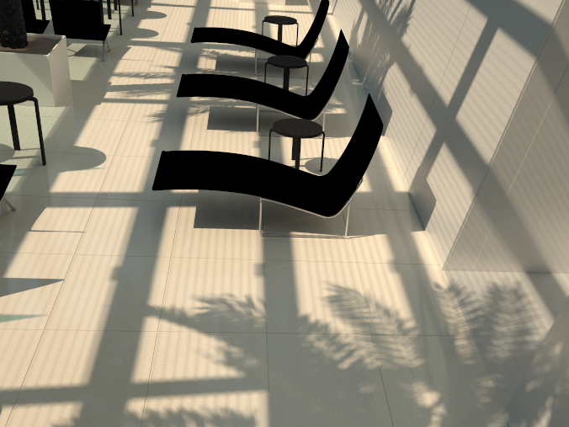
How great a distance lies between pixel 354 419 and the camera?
4.77 m

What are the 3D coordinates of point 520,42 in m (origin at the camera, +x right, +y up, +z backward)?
(1.97, 1.41, -6.19)

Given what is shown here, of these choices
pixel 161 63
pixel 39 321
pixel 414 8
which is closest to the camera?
pixel 39 321

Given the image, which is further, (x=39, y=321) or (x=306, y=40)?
(x=306, y=40)

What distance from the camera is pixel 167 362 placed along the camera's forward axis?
524 cm

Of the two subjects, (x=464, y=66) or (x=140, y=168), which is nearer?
(x=464, y=66)

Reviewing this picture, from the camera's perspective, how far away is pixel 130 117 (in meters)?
9.72

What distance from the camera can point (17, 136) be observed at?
8.46 metres

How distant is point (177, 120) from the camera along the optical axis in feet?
32.0

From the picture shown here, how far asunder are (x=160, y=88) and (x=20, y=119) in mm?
2133

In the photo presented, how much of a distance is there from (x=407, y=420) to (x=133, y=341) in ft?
6.89

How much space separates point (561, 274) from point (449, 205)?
1.24 m

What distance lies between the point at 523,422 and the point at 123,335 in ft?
9.66

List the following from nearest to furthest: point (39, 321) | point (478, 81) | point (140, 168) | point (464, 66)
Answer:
point (39, 321) → point (478, 81) → point (464, 66) → point (140, 168)

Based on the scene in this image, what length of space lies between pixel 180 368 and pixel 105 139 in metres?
4.48

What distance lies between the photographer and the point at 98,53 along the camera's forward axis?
12.2 m

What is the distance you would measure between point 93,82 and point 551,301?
731cm

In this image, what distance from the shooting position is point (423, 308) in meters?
6.04

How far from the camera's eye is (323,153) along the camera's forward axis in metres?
9.04

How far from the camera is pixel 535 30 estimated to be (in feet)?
19.6

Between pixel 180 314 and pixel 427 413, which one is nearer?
pixel 427 413

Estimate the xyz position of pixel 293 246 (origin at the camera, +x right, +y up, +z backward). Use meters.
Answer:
(0.08, -0.31, -6.90)

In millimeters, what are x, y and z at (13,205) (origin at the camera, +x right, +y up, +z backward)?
(-2583, 60, -7331)
